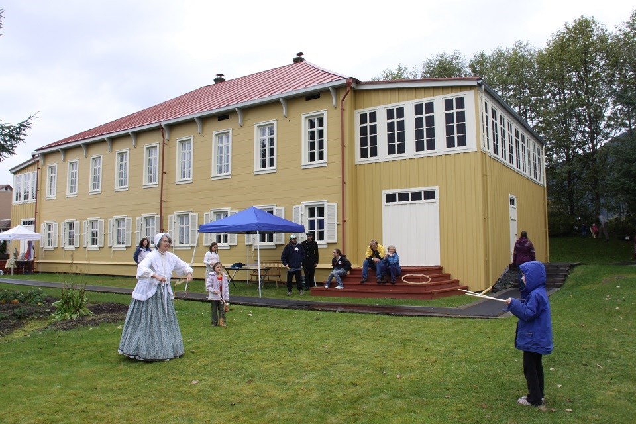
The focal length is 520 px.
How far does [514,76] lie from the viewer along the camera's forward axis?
1385 inches

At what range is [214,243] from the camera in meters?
14.9

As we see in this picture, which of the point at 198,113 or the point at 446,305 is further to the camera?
the point at 198,113

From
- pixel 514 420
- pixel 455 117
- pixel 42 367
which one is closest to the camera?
pixel 514 420

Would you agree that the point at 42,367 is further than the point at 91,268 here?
No

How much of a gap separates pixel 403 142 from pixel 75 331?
35.5 ft

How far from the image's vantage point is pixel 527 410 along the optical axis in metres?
4.80

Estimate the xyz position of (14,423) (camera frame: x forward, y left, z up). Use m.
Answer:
(4.66, 2.73, -1.90)

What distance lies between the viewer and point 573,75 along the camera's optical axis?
33.0 metres

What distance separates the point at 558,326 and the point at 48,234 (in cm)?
2540

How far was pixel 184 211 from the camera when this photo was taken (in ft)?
68.5

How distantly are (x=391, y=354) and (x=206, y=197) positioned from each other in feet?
47.8

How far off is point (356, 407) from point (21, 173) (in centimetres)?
3004

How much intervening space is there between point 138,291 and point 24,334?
3.38 m

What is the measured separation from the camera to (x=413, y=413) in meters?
4.77

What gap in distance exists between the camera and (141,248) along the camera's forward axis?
47.1 feet

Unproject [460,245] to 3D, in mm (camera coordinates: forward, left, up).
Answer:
(14977, -4119, -965)

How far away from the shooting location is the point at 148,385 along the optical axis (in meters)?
5.78

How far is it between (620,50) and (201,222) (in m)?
25.6

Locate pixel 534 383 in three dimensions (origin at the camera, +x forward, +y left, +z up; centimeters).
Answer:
(493, -205, -163)

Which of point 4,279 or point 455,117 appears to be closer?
point 455,117

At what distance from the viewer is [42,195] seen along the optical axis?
1069 inches

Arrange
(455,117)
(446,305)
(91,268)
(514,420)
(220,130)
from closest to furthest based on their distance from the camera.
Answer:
(514,420), (446,305), (455,117), (220,130), (91,268)
